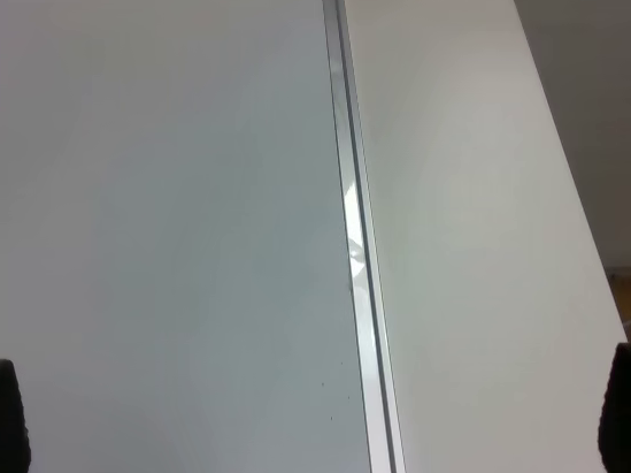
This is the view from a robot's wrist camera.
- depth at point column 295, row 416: 14.7in
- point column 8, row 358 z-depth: 14.9in
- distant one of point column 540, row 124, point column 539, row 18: point column 539, row 18
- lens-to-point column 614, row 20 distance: 33.1in
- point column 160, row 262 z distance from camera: 16.7in
